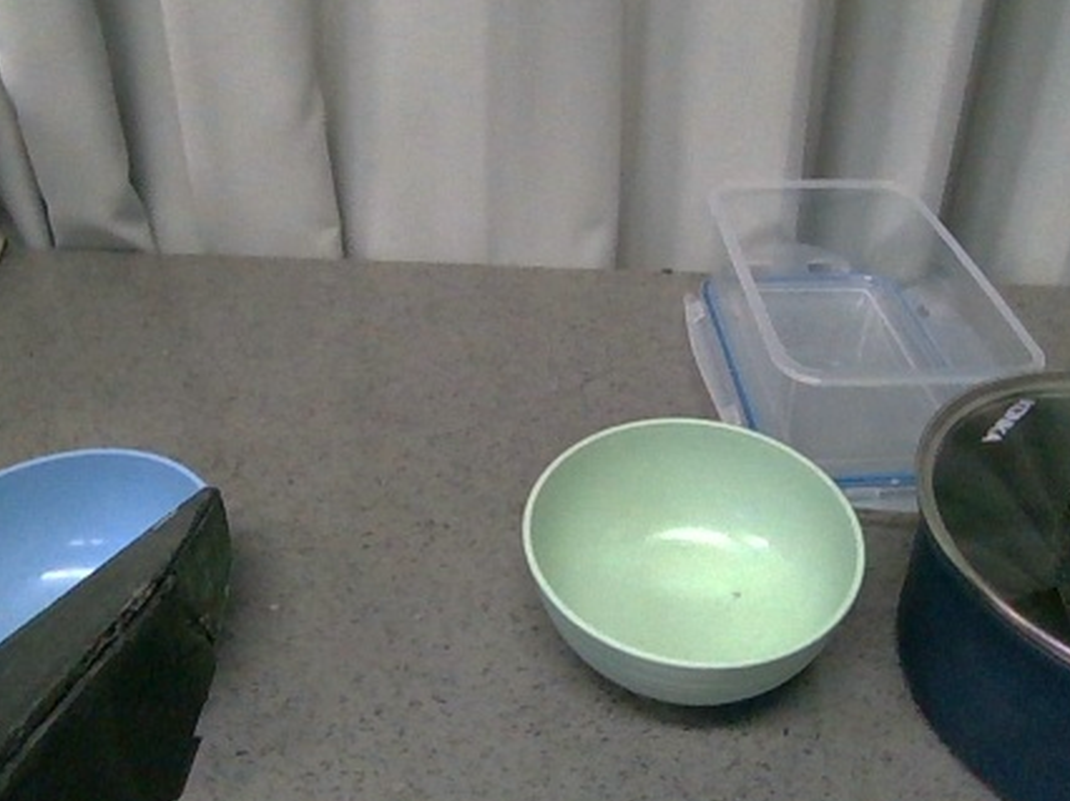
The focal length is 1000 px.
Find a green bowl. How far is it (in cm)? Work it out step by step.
Pixel: (694, 551)
Edges: (555, 460), (819, 649)
Apparent size = √((819 - 555)² + (649 - 460)²) = 325 px
Actual size ≈ 13.0 cm
Distance = focal length · actual size / apparent size = 1000 · 13.0 / 325 = 40.0 cm
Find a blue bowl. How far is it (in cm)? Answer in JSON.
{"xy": [28, 528], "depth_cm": 42.7}
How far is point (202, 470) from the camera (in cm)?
51.1
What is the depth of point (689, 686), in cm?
34.8
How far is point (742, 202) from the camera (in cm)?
64.6
